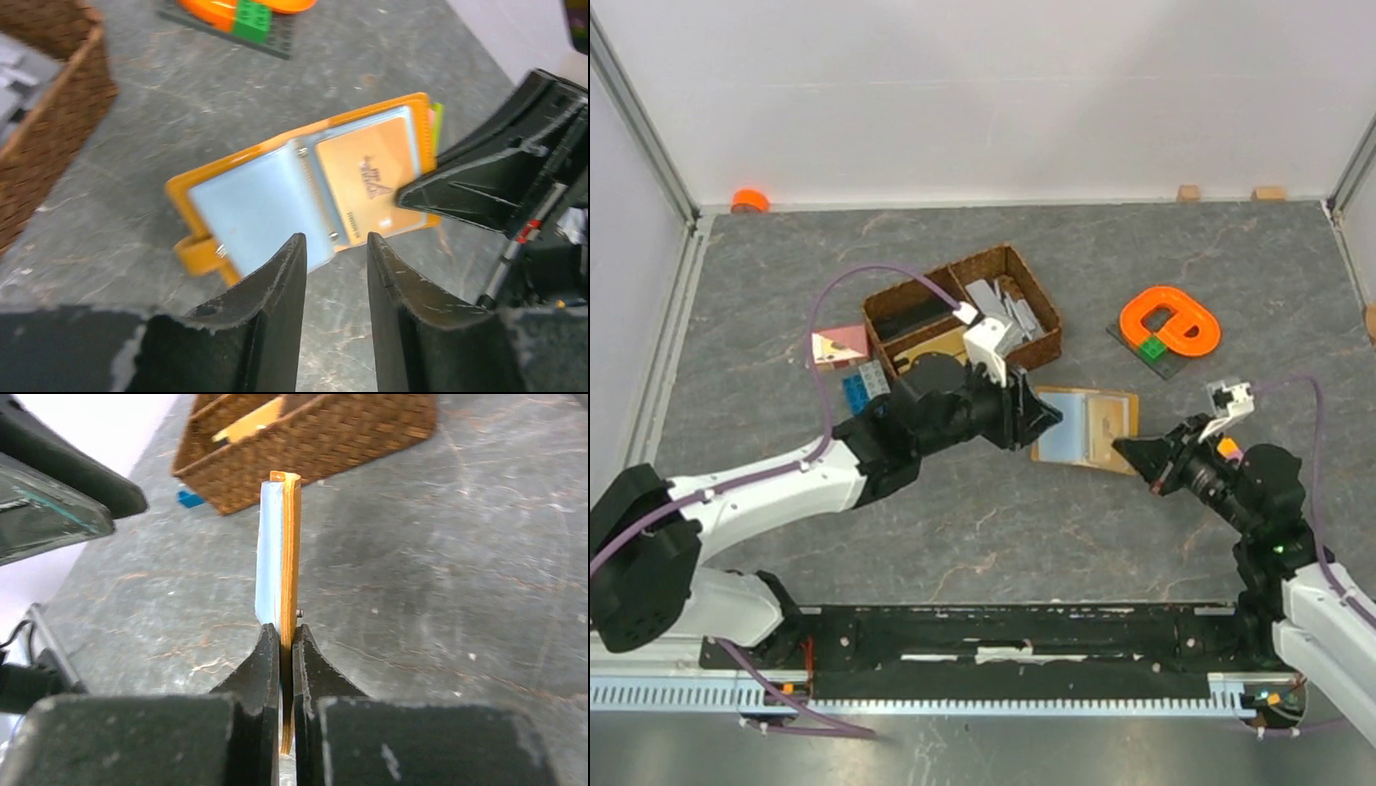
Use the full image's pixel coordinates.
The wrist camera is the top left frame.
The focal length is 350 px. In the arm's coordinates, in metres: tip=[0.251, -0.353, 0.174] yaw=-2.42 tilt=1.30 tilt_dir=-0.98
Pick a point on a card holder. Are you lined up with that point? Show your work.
Card holder: at (315, 196)
Spot straight below the gripper: (251, 289)
Offset right in the image ~ 0.015 m
Offset up in the image ~ 0.046 m
Image right, in the arm's axes = (cos(yaw), sin(yaw)) = (cos(-2.42), sin(-2.42)) = (-0.751, -0.661)
Image up, in the arm's axes = (-sin(yaw), cos(yaw)) = (0.661, -0.751)
Move = offset right * image right + offset up * image up = 0.015 * (-0.751, -0.661) + 0.046 * (0.661, -0.751) = (0.019, -0.044) m
Target = tip + move = (0.251, -0.353) + (0.019, -0.044) = (0.270, -0.397) m
Distance to move = sqrt(0.019**2 + (-0.044)**2) = 0.048 m
Lined up (within 0.02 m)? 0.048 >= 0.02, so no
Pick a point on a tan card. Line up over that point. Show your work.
Tan card: at (373, 176)
Spot straight below the gripper: (251, 289)
Offset right in the image ~ 0.045 m
Offset up in the image ~ 0.057 m
Image right, in the arm's axes = (cos(yaw), sin(yaw)) = (cos(-2.42), sin(-2.42)) = (-0.751, -0.661)
Image up, in the arm's axes = (-sin(yaw), cos(yaw)) = (0.661, -0.751)
Move = offset right * image right + offset up * image up = 0.045 * (-0.751, -0.661) + 0.057 * (0.661, -0.751) = (0.004, -0.073) m
Target = tip + move = (0.251, -0.353) + (0.004, -0.073) = (0.255, -0.426) m
Distance to move = sqrt(0.004**2 + (-0.073)**2) = 0.073 m
Lined up before the move (within 0.02 m)? 0.073 >= 0.02, so no
